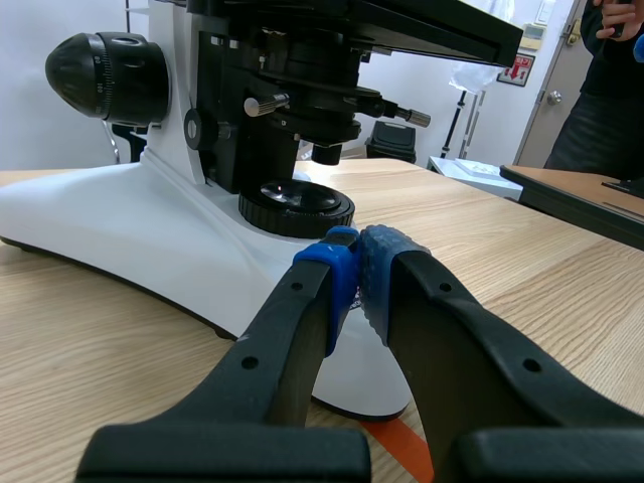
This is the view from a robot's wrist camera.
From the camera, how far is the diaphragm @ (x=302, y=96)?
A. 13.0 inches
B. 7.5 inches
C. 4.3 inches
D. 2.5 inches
B. 7.5 inches

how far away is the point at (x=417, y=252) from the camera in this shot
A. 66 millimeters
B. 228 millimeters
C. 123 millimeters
C. 123 millimeters

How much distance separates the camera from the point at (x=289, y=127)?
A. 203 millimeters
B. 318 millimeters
A. 203 millimeters

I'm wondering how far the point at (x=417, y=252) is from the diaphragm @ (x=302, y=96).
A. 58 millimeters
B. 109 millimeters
B. 109 millimeters

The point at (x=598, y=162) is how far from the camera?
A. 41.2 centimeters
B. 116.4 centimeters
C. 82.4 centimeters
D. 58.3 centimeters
B. 116.4 centimeters

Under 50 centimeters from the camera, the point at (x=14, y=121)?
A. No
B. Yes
A. No

